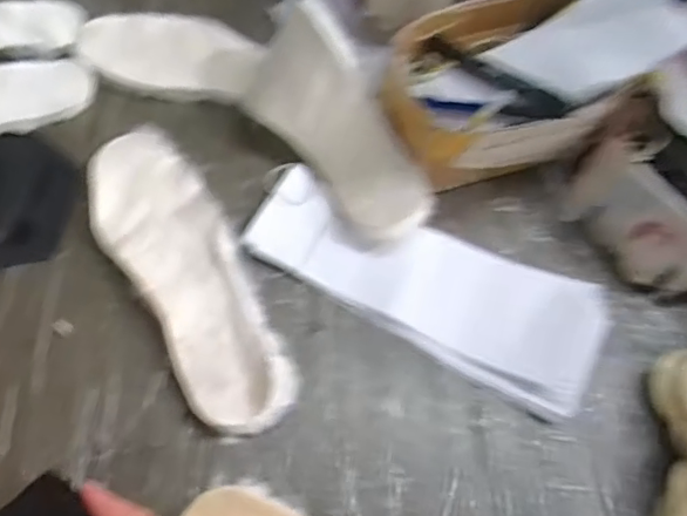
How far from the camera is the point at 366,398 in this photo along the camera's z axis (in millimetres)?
493

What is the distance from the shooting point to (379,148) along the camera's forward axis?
551mm

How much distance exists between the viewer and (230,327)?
1.558ft

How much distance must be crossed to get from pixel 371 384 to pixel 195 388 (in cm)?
13.0

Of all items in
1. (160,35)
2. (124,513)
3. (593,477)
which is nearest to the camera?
(124,513)

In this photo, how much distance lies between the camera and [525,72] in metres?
0.56

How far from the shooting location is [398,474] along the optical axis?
0.47m

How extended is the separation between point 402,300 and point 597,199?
0.589 feet

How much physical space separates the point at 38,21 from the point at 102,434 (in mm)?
421

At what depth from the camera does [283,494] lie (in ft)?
1.46

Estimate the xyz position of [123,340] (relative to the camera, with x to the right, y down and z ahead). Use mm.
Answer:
(-167, 63, 475)

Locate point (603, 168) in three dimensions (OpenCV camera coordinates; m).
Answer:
(0.202, -0.073, 0.584)

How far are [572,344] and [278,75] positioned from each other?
0.31 m

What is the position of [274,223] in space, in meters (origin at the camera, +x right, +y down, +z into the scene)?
(-0.059, -0.029, 0.540)

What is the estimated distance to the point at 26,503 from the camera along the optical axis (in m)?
0.37

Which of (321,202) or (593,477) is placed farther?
(321,202)

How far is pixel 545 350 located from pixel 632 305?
10.4 centimetres

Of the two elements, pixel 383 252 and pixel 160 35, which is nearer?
pixel 383 252

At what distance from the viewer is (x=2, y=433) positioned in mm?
426

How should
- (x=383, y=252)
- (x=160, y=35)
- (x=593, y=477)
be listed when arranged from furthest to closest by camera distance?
(x=160, y=35)
(x=383, y=252)
(x=593, y=477)

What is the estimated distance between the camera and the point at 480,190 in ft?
2.07

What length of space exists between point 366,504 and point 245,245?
211 millimetres
